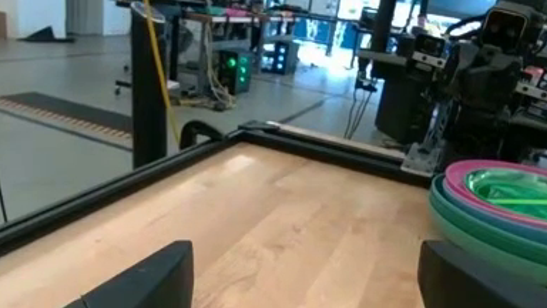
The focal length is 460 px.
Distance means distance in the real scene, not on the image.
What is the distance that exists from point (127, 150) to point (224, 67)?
1696 millimetres

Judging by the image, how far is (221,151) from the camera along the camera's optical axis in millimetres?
760

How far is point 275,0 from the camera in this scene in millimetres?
4972

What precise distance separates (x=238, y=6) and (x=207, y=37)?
1.645ft

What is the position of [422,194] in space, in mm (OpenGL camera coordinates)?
(223, -62, -694)

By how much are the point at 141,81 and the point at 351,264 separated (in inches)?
54.82

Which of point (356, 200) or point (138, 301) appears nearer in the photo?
point (138, 301)

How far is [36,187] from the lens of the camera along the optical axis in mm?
2502

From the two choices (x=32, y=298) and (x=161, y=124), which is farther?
(x=161, y=124)

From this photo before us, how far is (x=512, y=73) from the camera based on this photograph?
0.514 metres

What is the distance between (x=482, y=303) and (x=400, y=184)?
0.665 metres

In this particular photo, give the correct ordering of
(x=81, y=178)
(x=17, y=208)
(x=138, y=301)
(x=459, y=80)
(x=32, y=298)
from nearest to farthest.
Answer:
1. (x=138, y=301)
2. (x=32, y=298)
3. (x=459, y=80)
4. (x=17, y=208)
5. (x=81, y=178)

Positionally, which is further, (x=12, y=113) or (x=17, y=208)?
(x=12, y=113)

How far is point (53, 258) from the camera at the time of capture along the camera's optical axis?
16.19 inches

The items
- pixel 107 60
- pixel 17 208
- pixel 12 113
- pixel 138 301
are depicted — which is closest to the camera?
pixel 138 301

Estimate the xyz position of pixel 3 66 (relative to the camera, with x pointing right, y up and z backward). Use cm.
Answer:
(-289.1, 93.5, -493.7)

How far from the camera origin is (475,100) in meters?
0.518

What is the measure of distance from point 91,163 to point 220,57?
6.796 feet

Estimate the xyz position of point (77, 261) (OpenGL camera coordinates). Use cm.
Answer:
(-18.0, -9.9, -41.4)

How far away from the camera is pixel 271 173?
696mm

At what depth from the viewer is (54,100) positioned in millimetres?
4116

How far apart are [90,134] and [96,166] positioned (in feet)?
2.040

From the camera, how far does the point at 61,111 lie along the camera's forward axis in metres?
3.830
